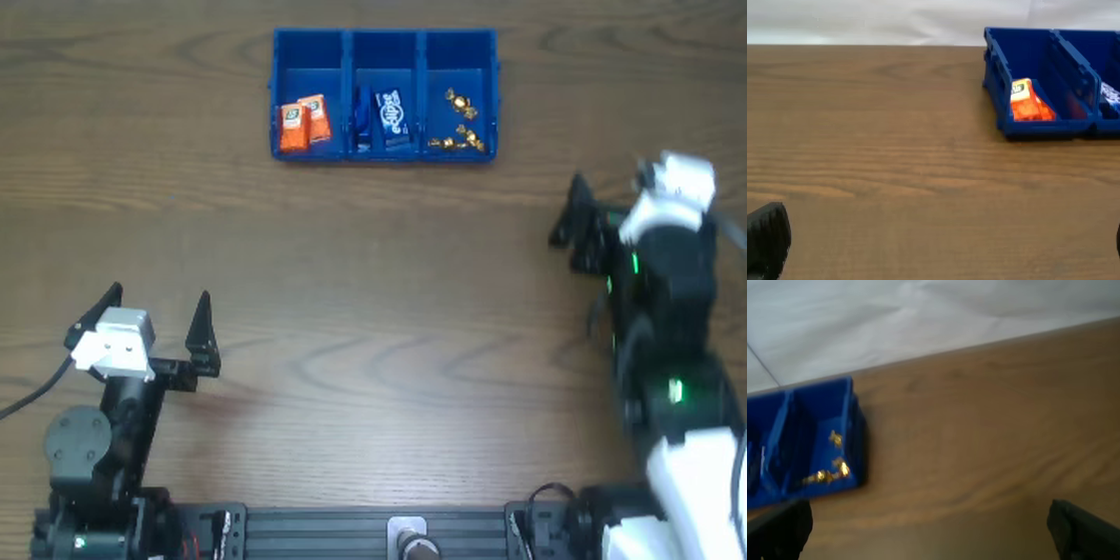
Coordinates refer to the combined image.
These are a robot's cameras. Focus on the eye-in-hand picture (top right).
Quick one: fingertip distance to the tray at x=1059, y=129? Give it in mm.
=> 303 millimeters.
